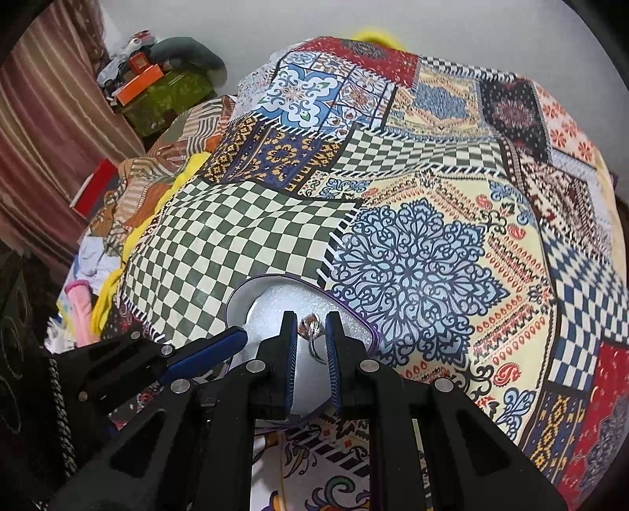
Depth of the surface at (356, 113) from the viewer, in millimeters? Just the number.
302

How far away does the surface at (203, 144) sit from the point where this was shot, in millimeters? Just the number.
683

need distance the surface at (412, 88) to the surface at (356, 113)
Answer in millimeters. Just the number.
164

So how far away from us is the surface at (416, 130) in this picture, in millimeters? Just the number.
289

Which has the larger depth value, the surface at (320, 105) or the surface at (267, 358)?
surface at (320, 105)

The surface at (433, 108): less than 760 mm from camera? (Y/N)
Y

